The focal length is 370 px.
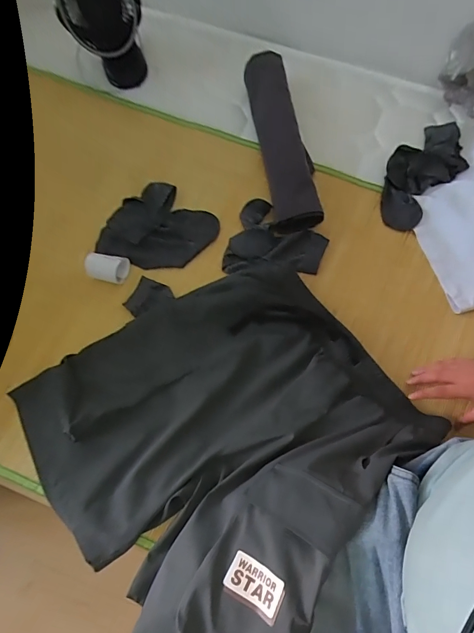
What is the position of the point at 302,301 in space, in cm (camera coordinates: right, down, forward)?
(11.3, -1.6, 63.7)

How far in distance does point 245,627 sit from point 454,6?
1.021m

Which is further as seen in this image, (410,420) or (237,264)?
(237,264)

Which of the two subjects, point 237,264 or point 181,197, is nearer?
point 237,264

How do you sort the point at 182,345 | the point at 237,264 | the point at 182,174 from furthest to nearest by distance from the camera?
the point at 182,174 → the point at 237,264 → the point at 182,345

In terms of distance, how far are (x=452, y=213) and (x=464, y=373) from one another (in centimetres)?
33.3

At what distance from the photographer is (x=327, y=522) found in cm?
36.7

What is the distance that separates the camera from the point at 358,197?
0.756m

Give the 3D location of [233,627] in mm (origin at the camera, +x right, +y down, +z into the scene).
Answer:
(-6, 353, 355)

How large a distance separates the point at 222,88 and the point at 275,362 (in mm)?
646

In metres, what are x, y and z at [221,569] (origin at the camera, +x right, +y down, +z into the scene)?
(-0.021, 0.307, 0.395)

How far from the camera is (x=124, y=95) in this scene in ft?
3.249

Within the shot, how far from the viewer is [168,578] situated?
1.366 feet

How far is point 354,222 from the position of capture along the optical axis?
0.726m

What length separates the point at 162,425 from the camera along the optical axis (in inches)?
22.89

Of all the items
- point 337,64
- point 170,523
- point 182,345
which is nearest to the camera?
point 170,523

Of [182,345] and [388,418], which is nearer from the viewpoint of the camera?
[388,418]

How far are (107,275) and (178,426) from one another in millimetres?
306

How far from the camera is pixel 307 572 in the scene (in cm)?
34.7

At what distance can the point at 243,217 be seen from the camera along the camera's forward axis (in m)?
0.758

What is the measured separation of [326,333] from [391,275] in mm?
180

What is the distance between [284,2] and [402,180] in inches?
16.26

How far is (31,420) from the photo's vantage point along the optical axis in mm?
614
